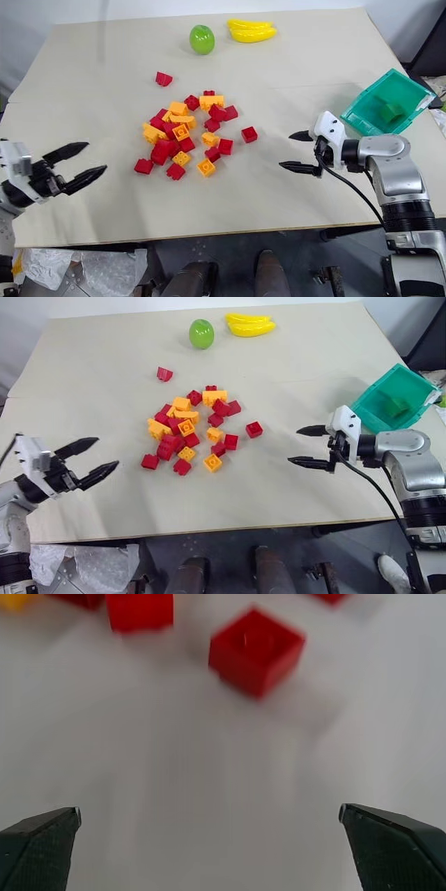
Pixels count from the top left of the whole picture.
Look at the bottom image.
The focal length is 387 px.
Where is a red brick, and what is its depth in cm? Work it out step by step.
Pixel: (257, 648)
Edges: (224, 681), (281, 623)
Span in the image = sqrt((281 - 224)^2 + (681 - 623)^2) = 81 px
True span: about 4.0 cm
Distance from the camera = focal length * true span / span in the image = 387 * 4.0 / 81 = 19.1 cm
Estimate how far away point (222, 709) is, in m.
0.191
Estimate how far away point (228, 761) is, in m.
0.176
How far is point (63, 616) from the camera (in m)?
0.217
